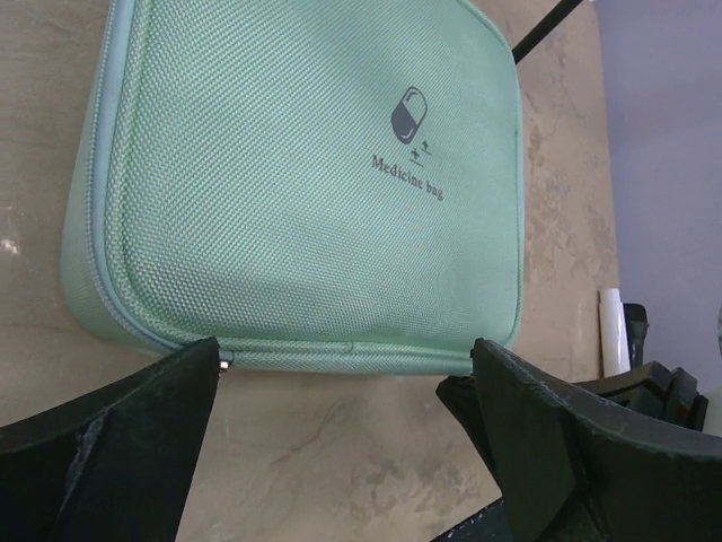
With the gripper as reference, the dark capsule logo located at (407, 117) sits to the right.
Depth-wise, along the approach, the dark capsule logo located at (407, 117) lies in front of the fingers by 4.9 inches.
